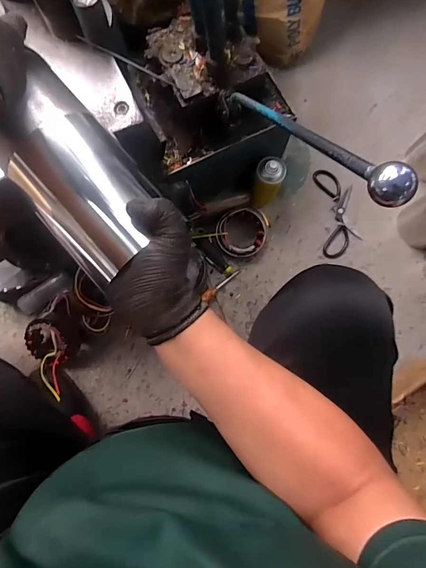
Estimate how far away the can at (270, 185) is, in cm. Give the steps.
Endpoints: (275, 157), (260, 208)
Actual size ~ 12.4 cm
Size in pixels = sqrt((275 - 260)**2 + (208 - 157)**2) = 53 px
Focal length ~ 370 px
Distance = focal length * actual size / size in pixels = 370 * 12.4 / 53 = 86.6 cm
